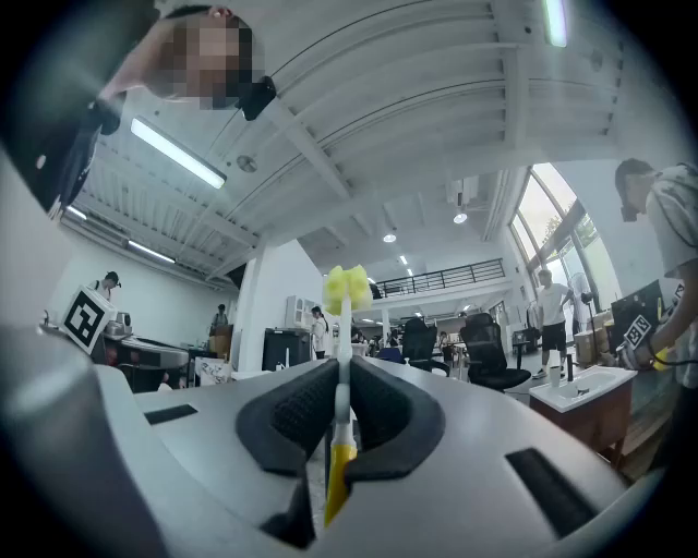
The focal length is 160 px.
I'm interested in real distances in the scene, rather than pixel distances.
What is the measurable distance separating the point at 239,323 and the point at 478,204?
7645 mm

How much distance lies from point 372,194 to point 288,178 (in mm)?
962

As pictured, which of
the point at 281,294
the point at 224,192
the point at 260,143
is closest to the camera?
the point at 260,143

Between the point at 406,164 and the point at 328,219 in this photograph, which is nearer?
the point at 406,164

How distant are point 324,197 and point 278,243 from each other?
106.3 cm

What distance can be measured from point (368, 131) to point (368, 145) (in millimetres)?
142

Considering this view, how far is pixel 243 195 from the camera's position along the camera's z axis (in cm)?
179.6

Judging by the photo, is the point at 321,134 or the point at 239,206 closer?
the point at 321,134

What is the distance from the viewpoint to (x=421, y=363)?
53.11 inches

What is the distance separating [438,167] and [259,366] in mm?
3108

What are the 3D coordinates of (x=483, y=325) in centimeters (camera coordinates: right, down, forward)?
(161.2, 57.1, 158.4)

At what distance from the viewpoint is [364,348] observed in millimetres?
2076

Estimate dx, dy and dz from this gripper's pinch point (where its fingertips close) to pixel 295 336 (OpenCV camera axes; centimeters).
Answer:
(-67.5, 70.8, 188.9)

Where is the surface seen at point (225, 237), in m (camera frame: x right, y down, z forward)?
(-2.267, -0.746, 2.580)

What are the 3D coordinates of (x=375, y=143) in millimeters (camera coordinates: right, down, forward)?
(262, -1265, 1284)

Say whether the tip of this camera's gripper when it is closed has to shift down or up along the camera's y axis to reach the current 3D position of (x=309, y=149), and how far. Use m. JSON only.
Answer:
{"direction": "up", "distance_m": 1.184}

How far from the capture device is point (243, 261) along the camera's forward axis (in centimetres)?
296.3

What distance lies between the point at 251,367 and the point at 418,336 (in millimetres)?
2079

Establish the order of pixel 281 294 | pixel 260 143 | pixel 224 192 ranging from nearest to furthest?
pixel 260 143
pixel 224 192
pixel 281 294

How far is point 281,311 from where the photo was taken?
3366 mm

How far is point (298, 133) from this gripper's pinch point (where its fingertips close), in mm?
1637

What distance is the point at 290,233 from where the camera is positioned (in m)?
2.226

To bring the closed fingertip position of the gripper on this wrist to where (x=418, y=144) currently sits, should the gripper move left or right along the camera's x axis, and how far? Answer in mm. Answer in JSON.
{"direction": "right", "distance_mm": 679}

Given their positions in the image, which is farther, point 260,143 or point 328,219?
point 328,219

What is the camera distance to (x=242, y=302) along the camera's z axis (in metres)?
2.703

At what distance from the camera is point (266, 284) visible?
7.361 ft

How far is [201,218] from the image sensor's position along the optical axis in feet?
5.984
